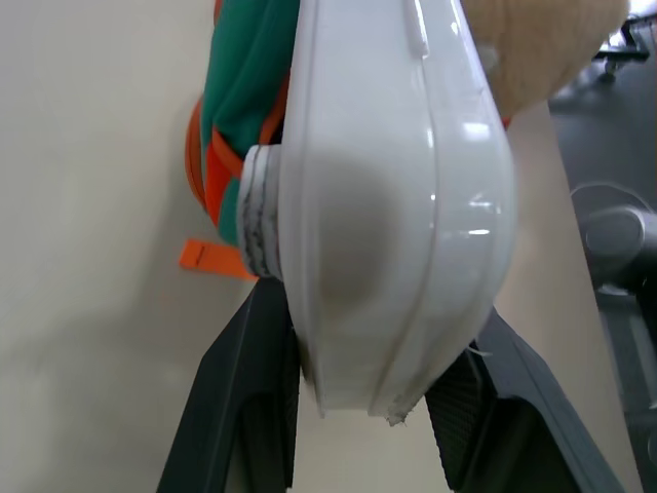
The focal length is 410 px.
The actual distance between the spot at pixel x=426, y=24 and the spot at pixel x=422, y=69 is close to 1.0 centimetres.
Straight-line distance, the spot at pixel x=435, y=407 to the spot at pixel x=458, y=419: 0.8 centimetres.
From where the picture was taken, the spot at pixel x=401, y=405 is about 7.1 centimetres away.
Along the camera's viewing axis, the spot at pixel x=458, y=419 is 6.6 centimetres out.
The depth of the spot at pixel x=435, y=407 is 7.4 centimetres.
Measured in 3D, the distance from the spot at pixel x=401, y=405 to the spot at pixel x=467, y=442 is 1.2 centimetres.
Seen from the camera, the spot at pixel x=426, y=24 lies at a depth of 6.4 centimetres.
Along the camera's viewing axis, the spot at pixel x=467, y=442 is 6.4 centimetres out.
